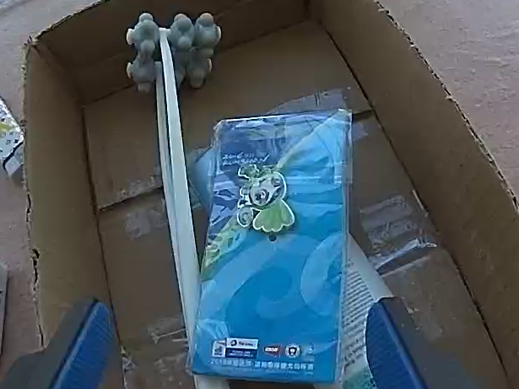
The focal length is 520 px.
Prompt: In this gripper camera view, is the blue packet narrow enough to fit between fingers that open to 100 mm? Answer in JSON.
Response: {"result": true}

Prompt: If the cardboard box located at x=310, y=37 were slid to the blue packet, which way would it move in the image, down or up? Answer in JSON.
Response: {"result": "down"}

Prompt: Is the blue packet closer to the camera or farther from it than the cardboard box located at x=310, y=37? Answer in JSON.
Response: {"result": "closer"}

